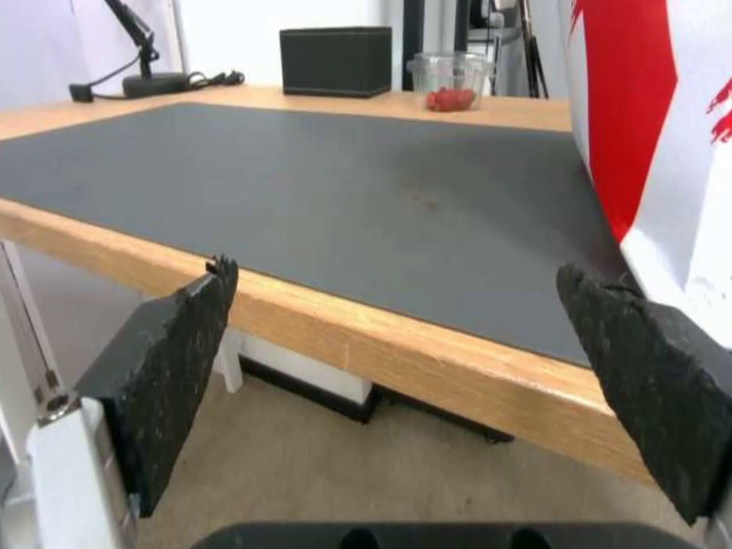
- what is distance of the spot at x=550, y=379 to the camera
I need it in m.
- 0.167 metres
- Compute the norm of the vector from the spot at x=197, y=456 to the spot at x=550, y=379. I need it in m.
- 1.189 metres
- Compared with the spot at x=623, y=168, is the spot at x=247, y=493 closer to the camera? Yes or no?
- no
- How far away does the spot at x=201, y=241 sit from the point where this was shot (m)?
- 0.279 metres
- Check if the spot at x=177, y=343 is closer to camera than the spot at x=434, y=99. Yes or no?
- yes
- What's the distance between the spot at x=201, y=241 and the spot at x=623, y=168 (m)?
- 0.267 metres
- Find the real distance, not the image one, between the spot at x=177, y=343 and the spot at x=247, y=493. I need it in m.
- 1.079 metres
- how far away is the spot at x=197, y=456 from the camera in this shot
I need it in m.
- 1.133 metres
